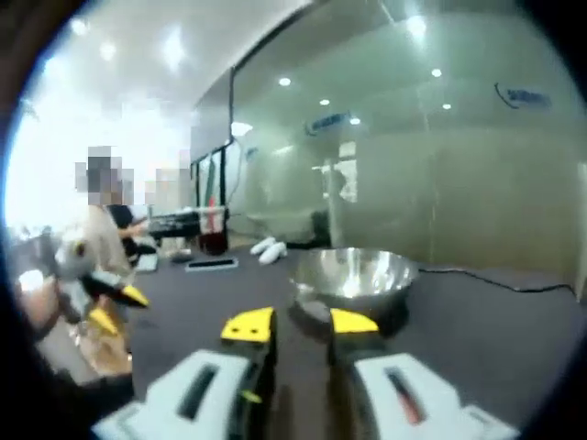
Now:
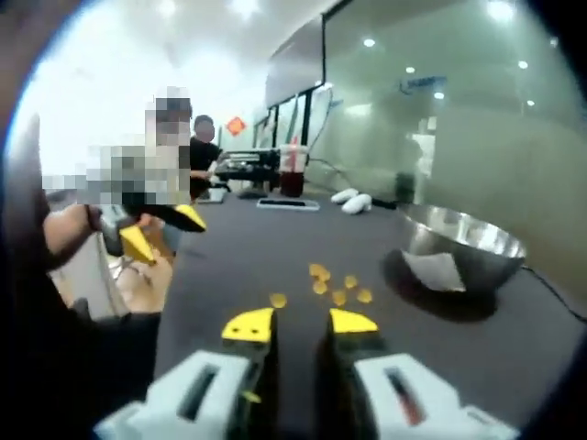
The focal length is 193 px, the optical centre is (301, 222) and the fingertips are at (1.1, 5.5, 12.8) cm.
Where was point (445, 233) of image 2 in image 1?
[339, 272]
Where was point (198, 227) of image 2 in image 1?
[141, 304]
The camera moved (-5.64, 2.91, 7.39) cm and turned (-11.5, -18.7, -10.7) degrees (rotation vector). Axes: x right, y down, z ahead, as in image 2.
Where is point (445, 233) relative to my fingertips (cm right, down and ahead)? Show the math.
In image 1: (339, 272)
Lens distortion: too large to triangulate
Depth by eye ≈ 23.2 cm
Right of the camera ≈ 21.6 cm
Down from the camera ≈ 1.7 cm
From the fingertips = (right, down, depth) - fingertips = (21.6, 1.7, 23.2) - (1.1, 5.5, 12.8) = (20.5, -3.8, 10.4) cm
Would the fingertips close on that exact spot? no
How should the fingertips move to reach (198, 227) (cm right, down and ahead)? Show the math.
In image 1: (141, 304)
Lens distortion: too large to triangulate
Depth by eye ≈ 21.5 cm
Right of the camera ≈ -12.8 cm
Down from the camera ≈ 0.7 cm
From the fingertips = (right, down, depth) - fingertips = (-12.8, 0.7, 21.5) - (1.1, 5.5, 12.8) = (-13.9, -4.8, 8.7) cm
Would the fingertips close on that exact spot? no
